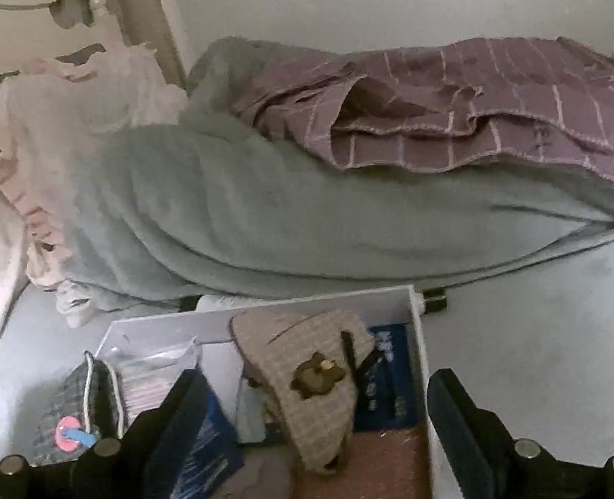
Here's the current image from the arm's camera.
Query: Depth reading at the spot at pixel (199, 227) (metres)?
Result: 0.325
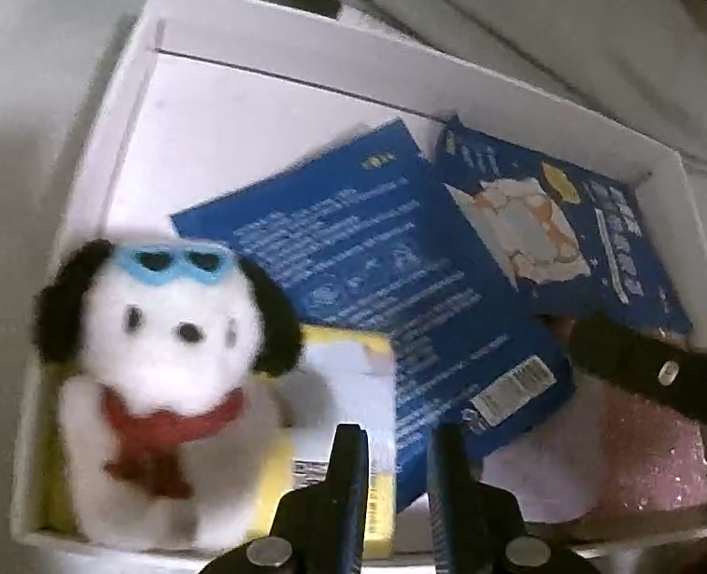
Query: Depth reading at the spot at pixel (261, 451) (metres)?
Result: 0.142
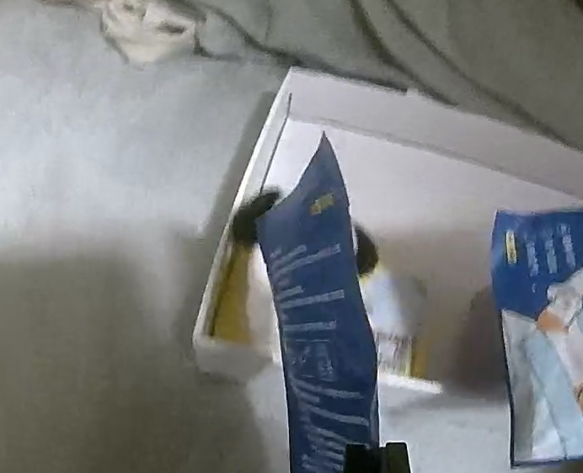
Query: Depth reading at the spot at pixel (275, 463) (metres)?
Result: 0.211
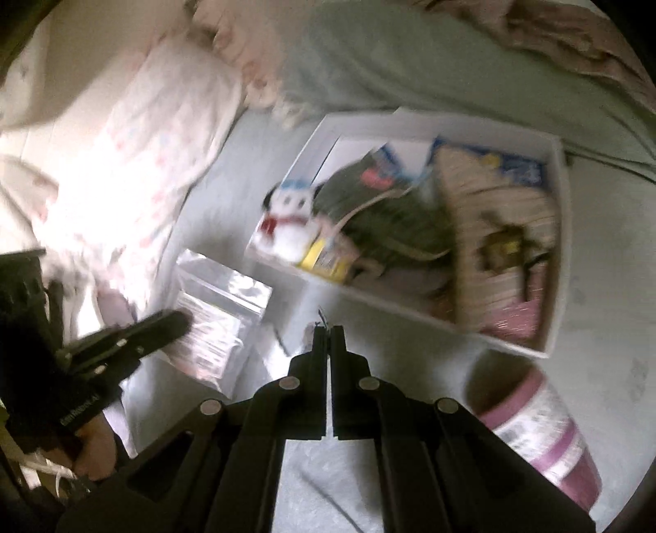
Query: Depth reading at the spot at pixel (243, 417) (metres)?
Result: 0.068
